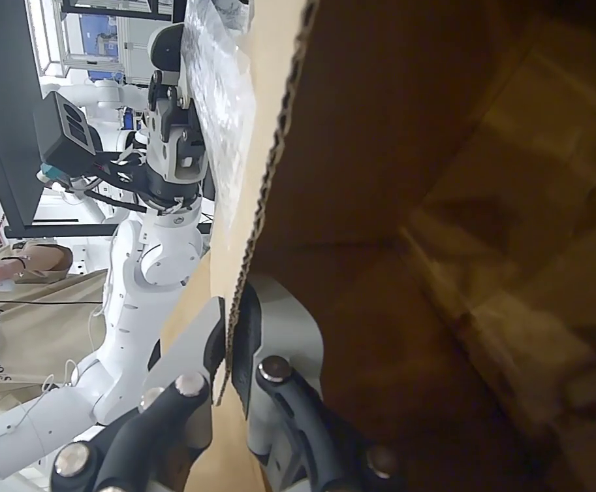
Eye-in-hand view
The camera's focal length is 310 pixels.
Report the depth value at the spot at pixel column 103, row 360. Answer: I'd estimate 423 mm.
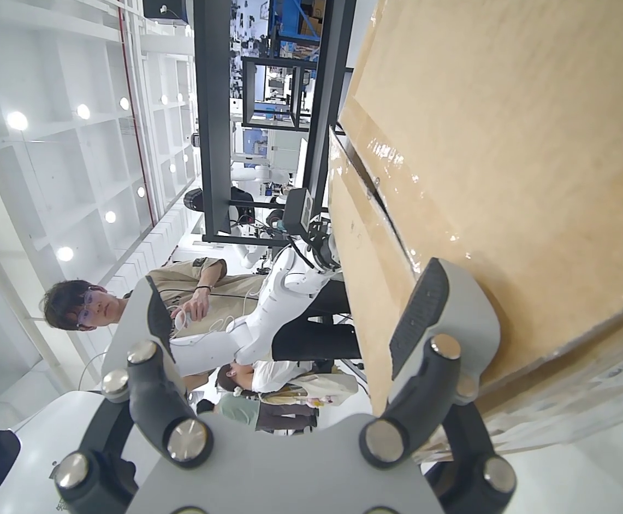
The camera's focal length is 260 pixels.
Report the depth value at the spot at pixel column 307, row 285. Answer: I'd estimate 518 mm.
